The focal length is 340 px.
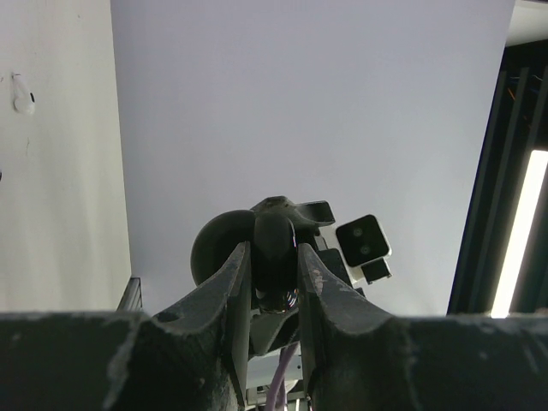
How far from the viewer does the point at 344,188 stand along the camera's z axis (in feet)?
2.818

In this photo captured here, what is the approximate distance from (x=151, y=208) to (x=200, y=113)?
24.3 centimetres

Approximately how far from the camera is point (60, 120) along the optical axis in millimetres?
366

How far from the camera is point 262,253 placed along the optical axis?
0.139m

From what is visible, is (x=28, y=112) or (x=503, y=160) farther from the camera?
(x=503, y=160)

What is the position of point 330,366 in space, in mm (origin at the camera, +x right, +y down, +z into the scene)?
(10, 33, 67)

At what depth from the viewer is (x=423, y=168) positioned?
896mm

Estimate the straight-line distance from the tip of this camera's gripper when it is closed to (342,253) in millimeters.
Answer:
178

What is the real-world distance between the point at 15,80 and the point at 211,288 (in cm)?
29.7

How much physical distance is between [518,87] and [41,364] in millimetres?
2667

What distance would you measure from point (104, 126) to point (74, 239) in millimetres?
223

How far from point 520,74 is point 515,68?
0.174 feet

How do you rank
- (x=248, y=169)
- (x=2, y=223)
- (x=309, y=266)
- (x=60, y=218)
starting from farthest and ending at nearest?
(x=248, y=169)
(x=60, y=218)
(x=2, y=223)
(x=309, y=266)

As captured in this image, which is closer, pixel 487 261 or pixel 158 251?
pixel 158 251

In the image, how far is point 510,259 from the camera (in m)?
2.097

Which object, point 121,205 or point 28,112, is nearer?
point 28,112

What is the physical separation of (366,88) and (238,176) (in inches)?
14.72

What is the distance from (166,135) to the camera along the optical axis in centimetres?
72.5

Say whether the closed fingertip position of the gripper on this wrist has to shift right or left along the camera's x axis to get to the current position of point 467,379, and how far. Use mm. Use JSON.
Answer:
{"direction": "right", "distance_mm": 20}

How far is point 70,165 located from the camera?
1.287 feet

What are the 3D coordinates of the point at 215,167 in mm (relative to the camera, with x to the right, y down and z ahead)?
(-147, -86, 768)

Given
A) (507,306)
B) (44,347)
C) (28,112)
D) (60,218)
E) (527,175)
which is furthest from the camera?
(507,306)

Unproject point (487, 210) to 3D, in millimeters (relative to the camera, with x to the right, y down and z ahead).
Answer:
(1452, 38, 2307)

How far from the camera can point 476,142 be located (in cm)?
91.3

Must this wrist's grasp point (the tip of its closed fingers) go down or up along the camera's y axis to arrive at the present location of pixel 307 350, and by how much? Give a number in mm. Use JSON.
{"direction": "down", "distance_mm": 28}

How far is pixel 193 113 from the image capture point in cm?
72.7

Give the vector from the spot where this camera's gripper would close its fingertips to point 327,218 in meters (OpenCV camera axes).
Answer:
(0.043, -0.007, 0.135)
